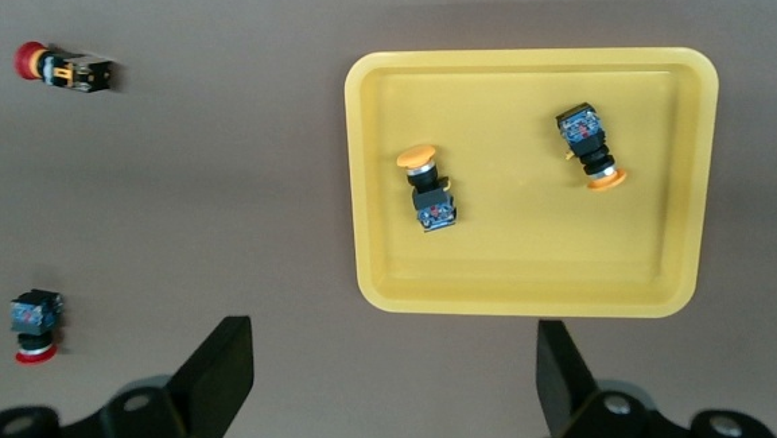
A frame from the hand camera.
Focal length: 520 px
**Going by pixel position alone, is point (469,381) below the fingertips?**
Yes

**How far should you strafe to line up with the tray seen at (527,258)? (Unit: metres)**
0.111 metres right

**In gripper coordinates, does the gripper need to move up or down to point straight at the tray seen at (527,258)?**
Down

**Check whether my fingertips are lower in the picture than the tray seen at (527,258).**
Yes

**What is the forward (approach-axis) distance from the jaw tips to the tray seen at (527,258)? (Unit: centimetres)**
About 36.8 centimetres

